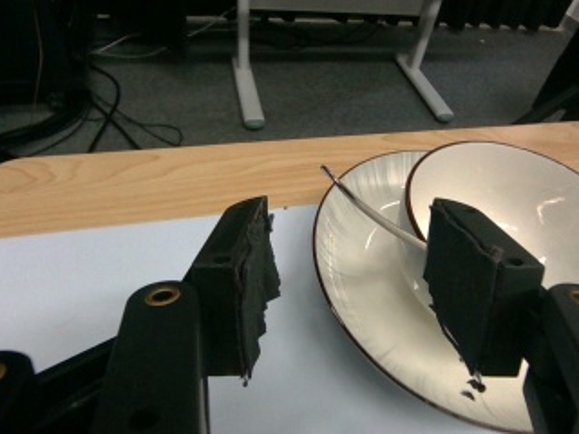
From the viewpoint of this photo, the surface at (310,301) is 0.220 m away.
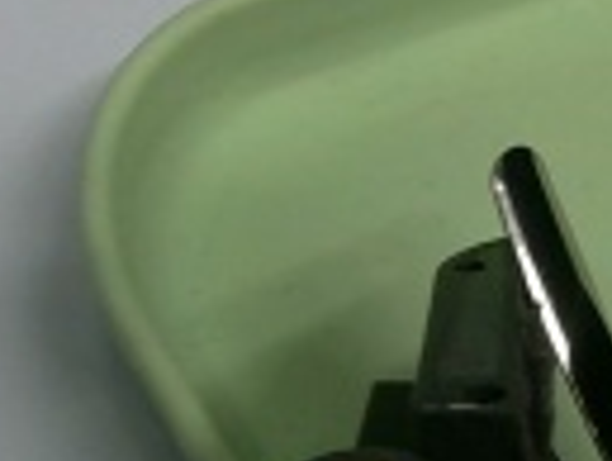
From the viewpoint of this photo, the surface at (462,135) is 0.138 m away.
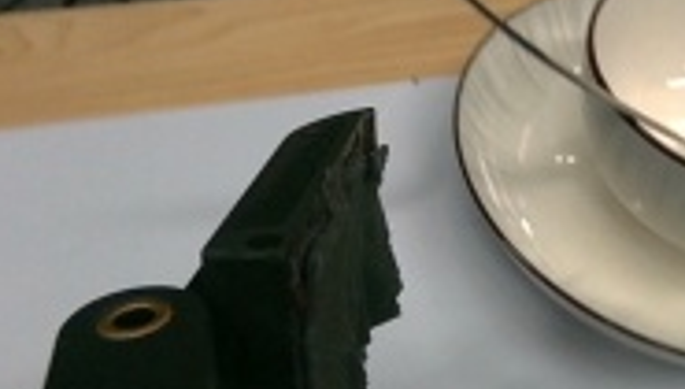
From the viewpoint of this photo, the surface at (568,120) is 0.295 m away.
